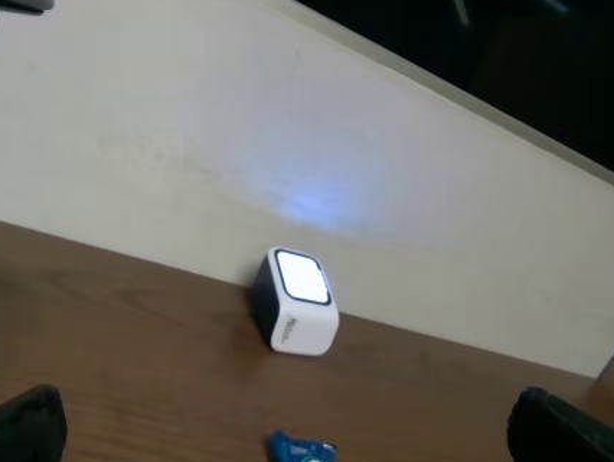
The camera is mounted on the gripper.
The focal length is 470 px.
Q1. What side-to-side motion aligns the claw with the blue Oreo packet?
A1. Right: 14 millimeters

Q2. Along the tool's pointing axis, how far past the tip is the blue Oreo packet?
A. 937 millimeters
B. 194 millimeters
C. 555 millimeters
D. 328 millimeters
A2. B. 194 millimeters

